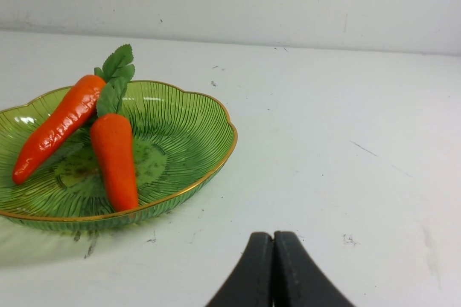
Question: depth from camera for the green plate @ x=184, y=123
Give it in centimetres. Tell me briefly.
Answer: The camera sees the green plate @ x=184, y=123 at a depth of 45 centimetres.

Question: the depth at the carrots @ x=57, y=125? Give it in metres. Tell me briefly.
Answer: The depth of the carrots @ x=57, y=125 is 0.38 metres.

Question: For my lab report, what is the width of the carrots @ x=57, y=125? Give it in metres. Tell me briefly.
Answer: Width-wise, the carrots @ x=57, y=125 comes in at 0.03 metres.

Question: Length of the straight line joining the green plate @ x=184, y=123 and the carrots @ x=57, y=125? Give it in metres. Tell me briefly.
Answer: The distance separating the green plate @ x=184, y=123 and the carrots @ x=57, y=125 is roughly 0.13 metres.

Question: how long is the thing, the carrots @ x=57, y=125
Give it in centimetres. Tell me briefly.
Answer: The estimated length of the carrots @ x=57, y=125 is 13 centimetres.

